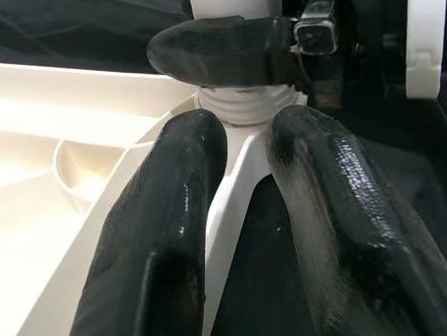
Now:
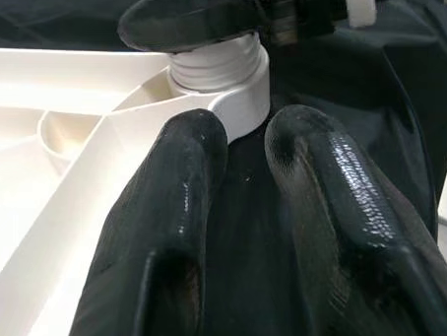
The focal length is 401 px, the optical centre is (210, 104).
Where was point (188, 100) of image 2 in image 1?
hidden
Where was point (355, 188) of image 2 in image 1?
on the gripper
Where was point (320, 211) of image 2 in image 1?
on the gripper
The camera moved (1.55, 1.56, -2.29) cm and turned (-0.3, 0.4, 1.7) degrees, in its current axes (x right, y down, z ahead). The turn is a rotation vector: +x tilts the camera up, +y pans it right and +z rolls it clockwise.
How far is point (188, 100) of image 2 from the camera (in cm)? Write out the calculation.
Match in image 1: hidden, so can't triangulate
Depth by eye ≈ 19.1 cm
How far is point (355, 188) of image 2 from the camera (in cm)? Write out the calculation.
Match in image 1: it moves with the camera, so can't triangulate
Depth by eye ≈ 6.3 cm
